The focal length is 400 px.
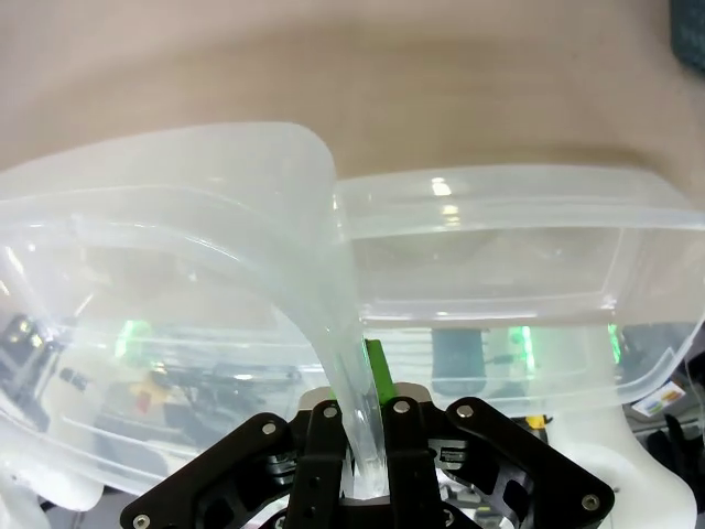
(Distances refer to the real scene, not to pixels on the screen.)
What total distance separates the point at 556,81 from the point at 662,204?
0.108m

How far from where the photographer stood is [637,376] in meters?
0.307

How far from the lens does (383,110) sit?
0.857ft

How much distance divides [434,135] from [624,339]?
0.991 ft

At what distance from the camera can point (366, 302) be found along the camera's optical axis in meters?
0.390

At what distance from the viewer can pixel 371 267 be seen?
1.176 feet

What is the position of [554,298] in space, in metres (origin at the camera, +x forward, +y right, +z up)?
(0.358, 0.197, -0.025)

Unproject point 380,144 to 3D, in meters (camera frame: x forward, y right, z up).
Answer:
(0.279, 0.020, 0.093)

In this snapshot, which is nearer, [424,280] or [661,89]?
[661,89]

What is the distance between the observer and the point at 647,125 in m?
0.230

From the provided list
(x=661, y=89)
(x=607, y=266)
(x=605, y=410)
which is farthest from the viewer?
(x=605, y=410)

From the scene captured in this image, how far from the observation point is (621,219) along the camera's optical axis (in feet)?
0.612

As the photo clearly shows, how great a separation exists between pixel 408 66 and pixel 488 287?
211mm

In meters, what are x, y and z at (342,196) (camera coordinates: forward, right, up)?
(0.304, -0.009, 0.058)

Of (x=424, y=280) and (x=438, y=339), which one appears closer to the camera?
(x=424, y=280)

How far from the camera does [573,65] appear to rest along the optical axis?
216 millimetres

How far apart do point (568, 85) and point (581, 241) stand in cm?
14.1

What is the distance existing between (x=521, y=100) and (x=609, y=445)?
386 millimetres

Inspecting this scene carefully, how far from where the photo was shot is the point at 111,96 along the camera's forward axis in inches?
10.46

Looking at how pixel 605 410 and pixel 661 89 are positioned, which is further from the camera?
pixel 605 410

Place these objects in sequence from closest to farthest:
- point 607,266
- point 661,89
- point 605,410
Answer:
point 661,89, point 607,266, point 605,410

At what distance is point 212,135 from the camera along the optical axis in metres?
0.280

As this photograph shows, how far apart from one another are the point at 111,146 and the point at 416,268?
0.967 ft
